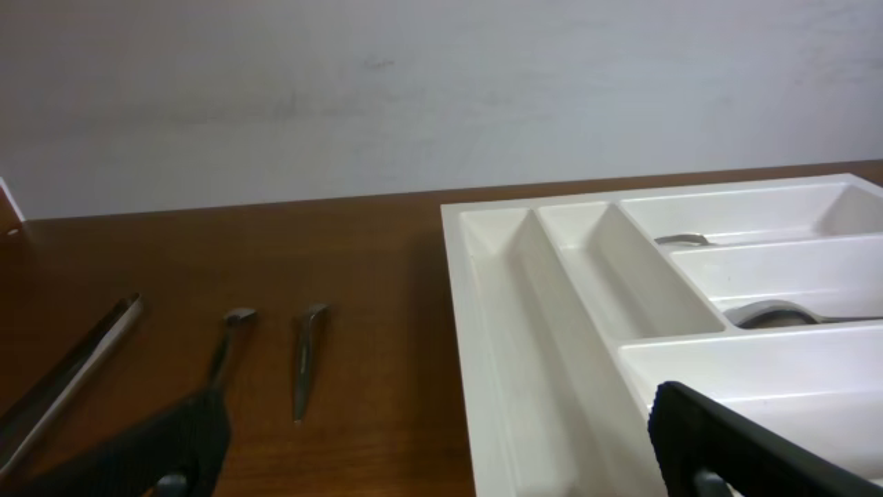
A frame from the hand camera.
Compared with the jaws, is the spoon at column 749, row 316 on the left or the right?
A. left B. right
B
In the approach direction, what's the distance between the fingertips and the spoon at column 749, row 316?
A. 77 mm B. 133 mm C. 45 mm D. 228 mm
D
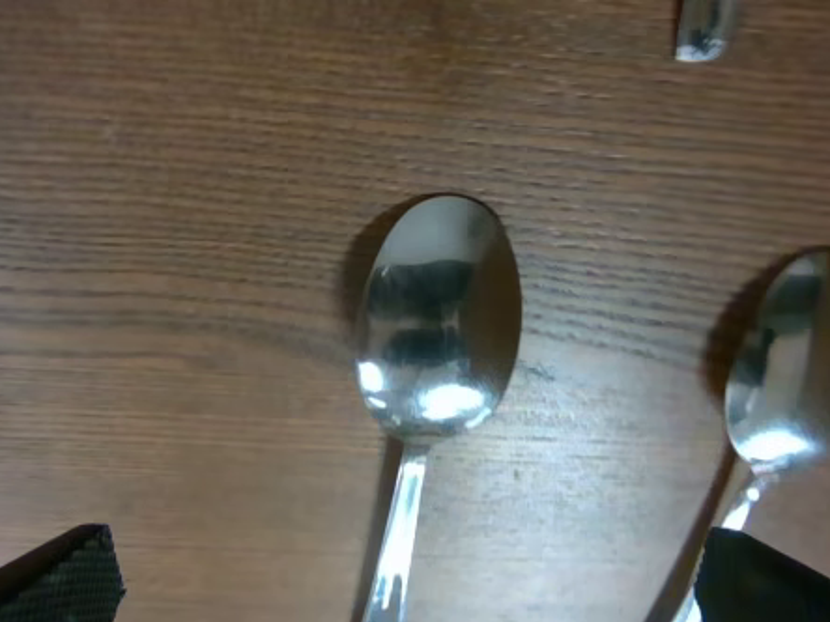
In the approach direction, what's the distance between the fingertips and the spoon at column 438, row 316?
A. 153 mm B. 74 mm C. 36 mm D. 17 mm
B
